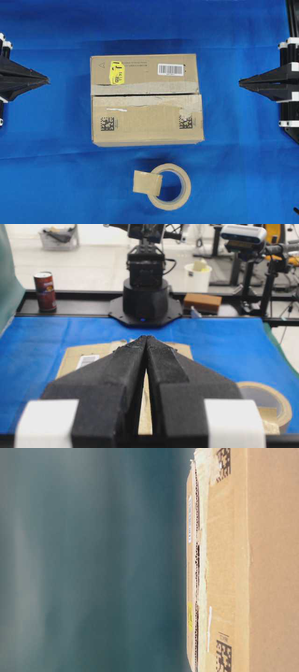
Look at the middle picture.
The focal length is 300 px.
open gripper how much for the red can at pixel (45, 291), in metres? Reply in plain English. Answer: I'd say 0.049 meters.
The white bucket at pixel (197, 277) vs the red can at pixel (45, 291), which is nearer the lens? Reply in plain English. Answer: Going with the red can.
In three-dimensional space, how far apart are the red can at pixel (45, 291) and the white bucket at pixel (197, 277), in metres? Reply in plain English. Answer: 1.889 meters or so.
